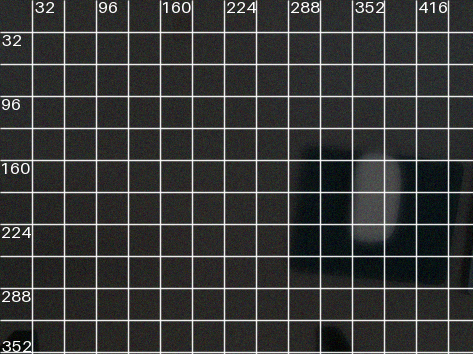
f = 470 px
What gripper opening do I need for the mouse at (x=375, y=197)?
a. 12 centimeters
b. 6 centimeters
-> b
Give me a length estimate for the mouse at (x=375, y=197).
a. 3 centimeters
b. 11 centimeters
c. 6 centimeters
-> b
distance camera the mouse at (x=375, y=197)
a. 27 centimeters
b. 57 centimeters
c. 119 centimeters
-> b
